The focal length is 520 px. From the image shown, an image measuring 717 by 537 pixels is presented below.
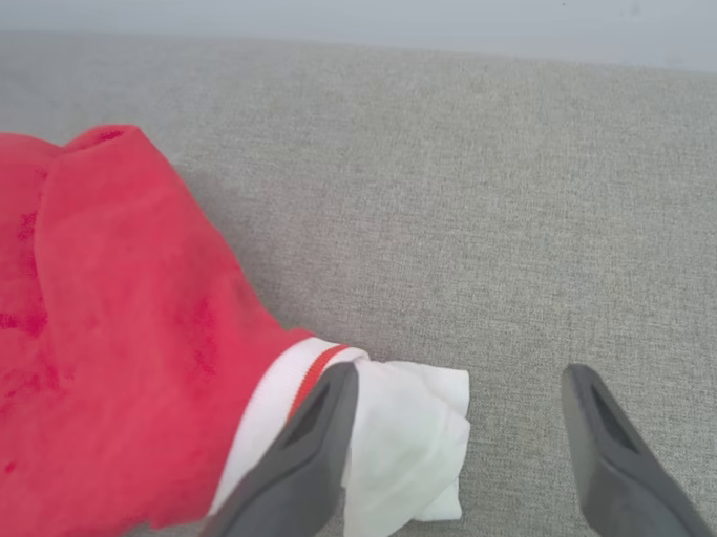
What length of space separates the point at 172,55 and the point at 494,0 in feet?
0.91

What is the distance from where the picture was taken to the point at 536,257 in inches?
9.18

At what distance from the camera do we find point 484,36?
49.2 cm

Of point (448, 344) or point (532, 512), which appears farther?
point (448, 344)

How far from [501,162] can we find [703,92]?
0.15 metres

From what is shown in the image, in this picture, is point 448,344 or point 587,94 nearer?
point 448,344

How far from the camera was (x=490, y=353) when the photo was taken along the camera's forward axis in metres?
0.21

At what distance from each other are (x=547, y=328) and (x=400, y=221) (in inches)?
3.44

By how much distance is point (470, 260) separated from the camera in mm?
237

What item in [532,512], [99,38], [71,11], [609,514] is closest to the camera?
[609,514]

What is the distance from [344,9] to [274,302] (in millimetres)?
375

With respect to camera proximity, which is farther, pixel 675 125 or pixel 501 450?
pixel 675 125

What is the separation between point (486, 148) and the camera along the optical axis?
27.9 cm

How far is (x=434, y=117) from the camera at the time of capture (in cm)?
30.0

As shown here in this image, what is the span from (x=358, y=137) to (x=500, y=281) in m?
0.12

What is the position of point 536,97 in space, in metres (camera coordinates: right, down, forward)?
(0.108, -0.105, 0.307)

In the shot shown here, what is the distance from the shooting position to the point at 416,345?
0.22 meters

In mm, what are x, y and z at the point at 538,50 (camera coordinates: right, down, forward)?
(172, -211, 488)

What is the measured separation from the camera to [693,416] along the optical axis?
0.603 ft

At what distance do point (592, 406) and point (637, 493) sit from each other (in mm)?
21

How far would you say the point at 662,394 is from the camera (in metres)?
0.19

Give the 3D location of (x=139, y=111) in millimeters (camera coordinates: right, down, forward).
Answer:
(-126, -92, 335)

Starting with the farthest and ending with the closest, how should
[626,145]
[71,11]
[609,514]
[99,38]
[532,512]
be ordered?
[71,11]
[99,38]
[626,145]
[532,512]
[609,514]
